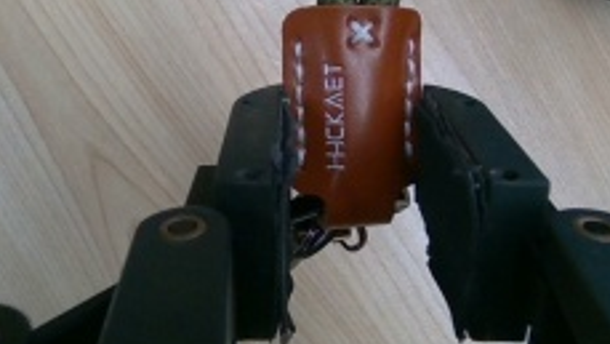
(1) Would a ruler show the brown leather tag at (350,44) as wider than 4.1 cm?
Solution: no
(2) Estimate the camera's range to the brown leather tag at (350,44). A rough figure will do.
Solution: 0.09 m
